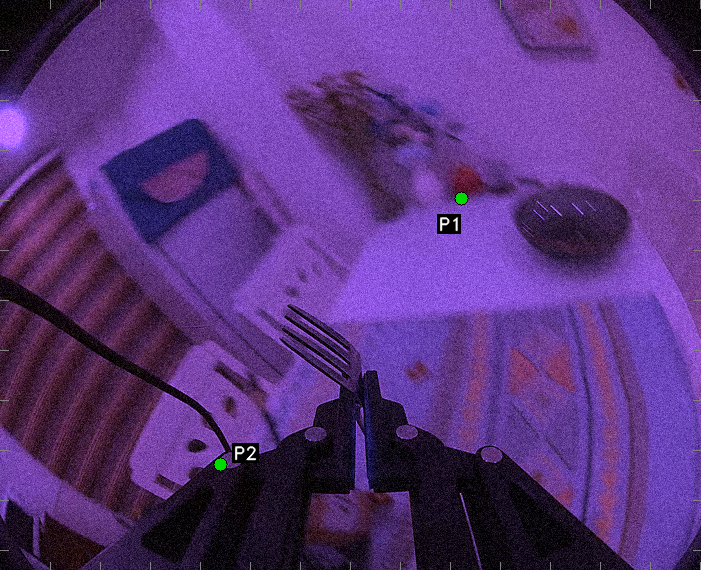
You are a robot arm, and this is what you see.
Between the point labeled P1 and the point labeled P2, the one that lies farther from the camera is the point labeled P1.
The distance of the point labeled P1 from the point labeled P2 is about 88.7 cm.
